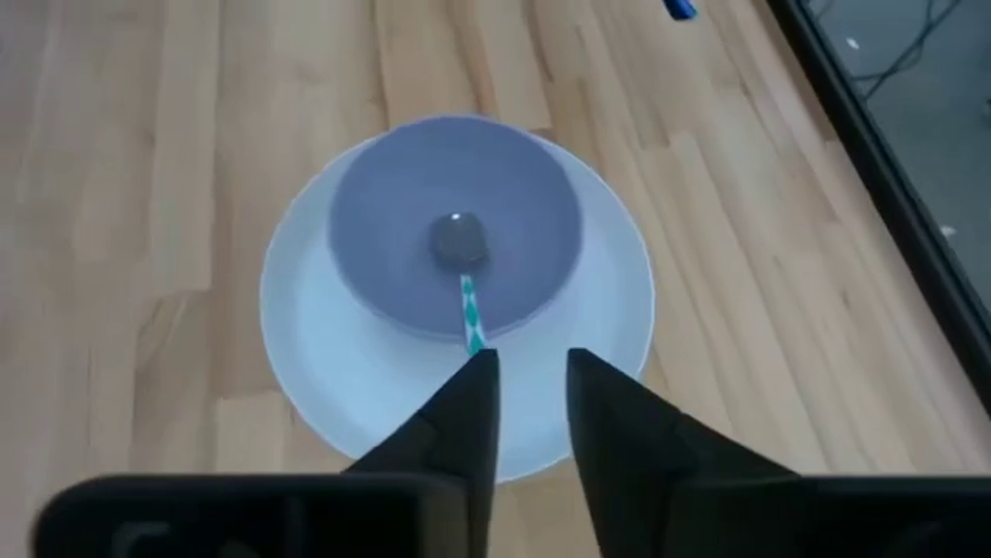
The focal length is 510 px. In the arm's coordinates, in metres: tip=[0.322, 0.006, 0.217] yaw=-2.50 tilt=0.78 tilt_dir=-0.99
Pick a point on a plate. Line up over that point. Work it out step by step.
Plate: pixel (312, 349)
Where the gripper would land: (491, 457)
Offset right in the image ~ -0.118 m
Offset up in the image ~ 0.066 m
Image right, in the arm's axes = (cos(yaw), sin(yaw)) = (cos(-2.50), sin(-2.50)) = (-0.801, -0.598)
Image up, in the arm's axes = (-sin(yaw), cos(yaw)) = (0.598, -0.801)
Move = offset right * image right + offset up * image up = -0.118 * (-0.801, -0.598) + 0.066 * (0.598, -0.801) = (0.134, 0.018) m
Target = tip + move = (0.322, 0.006) + (0.134, 0.018) = (0.456, 0.024) m
Distance to move = sqrt(0.134**2 + 0.018**2) = 0.135 m
Lined up before moving (within 0.02 m)? 0.135 >= 0.02, so no
